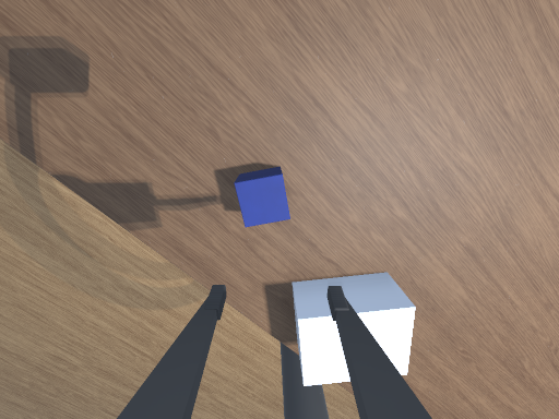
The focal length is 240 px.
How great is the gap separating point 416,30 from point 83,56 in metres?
0.347

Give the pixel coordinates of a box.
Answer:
(370, 306)

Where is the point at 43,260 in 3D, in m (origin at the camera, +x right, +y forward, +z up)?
(-1.282, 1.277, -0.275)

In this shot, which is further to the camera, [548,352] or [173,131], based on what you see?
[548,352]

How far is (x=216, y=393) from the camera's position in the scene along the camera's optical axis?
167.6 centimetres

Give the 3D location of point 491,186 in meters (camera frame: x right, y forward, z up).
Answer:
(0.278, 0.308, 0.031)

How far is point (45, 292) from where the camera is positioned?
1345 mm

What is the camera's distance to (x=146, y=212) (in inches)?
11.81

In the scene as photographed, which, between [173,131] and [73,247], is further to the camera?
[73,247]

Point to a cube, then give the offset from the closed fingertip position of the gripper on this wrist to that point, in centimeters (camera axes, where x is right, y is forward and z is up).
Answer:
[262, 196], offset (-1.6, 10.1, 6.4)

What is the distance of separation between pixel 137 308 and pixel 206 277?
1.395 meters

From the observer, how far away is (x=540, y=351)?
415 millimetres

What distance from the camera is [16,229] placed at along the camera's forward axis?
121.4 cm

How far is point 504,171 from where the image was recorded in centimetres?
30.3

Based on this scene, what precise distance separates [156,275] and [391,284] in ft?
4.444

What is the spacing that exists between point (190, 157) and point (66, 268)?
153.1cm

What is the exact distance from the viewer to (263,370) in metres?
1.621

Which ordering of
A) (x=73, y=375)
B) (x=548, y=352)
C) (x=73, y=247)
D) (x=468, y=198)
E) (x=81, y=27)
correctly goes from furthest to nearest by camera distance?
(x=73, y=375) > (x=73, y=247) > (x=548, y=352) > (x=468, y=198) > (x=81, y=27)

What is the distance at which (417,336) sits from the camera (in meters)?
0.391
